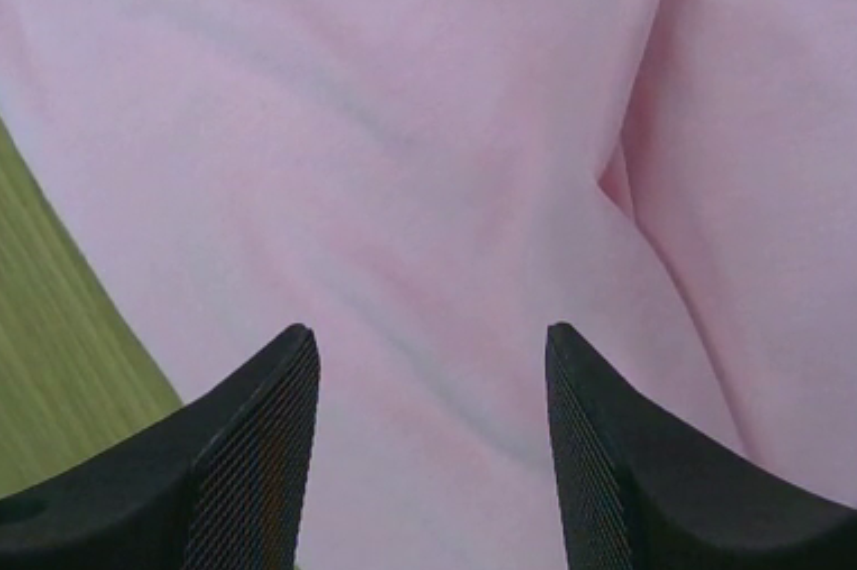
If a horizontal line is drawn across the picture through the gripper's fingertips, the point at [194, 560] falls below it.
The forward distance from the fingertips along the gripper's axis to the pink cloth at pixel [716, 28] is 104 millimeters.
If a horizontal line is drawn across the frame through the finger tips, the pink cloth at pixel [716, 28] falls above it.
